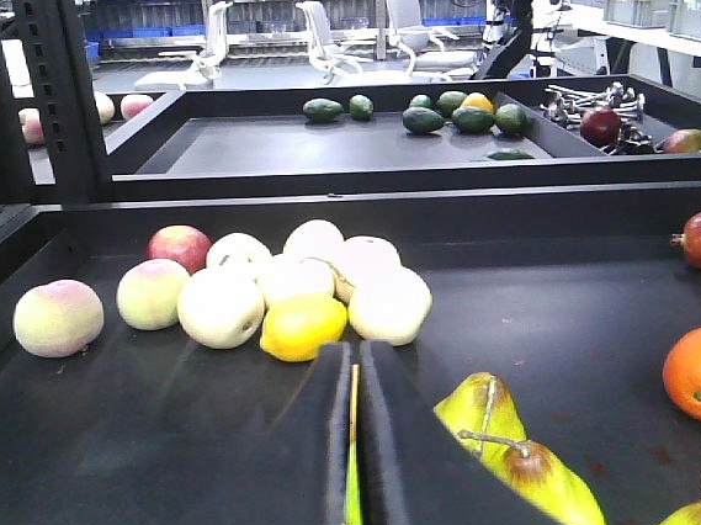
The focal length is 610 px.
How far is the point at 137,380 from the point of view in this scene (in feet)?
1.966

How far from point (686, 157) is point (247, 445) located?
783mm

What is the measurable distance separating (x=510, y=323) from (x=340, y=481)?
61.7 cm

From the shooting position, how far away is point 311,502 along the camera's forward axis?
68mm

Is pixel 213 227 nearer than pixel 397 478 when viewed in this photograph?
No

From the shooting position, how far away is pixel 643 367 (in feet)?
1.925

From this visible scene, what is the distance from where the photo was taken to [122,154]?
109.6cm

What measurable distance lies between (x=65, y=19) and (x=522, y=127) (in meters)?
0.923

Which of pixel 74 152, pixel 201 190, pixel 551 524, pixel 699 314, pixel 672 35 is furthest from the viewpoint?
pixel 672 35

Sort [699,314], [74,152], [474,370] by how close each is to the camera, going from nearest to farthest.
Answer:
[474,370] < [699,314] < [74,152]

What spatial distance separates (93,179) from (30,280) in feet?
0.590

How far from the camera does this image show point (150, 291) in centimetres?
65.2

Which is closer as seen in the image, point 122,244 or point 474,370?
point 474,370

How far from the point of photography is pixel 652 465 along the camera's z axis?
0.478 m

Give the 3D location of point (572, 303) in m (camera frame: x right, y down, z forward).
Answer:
(0.251, 0.047, 0.697)

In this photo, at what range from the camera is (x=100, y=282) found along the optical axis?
0.790 meters

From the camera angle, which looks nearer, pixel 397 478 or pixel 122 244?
pixel 397 478

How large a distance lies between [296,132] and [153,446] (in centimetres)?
102.1

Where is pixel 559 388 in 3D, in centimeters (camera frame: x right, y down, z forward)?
(19.0, 11.4, 56.1)

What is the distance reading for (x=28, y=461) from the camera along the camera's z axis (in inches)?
19.84

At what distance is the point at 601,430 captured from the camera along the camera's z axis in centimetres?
51.2

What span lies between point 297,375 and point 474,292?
0.250m

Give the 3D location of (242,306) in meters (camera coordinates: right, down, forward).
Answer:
(-0.109, 0.044, 0.614)
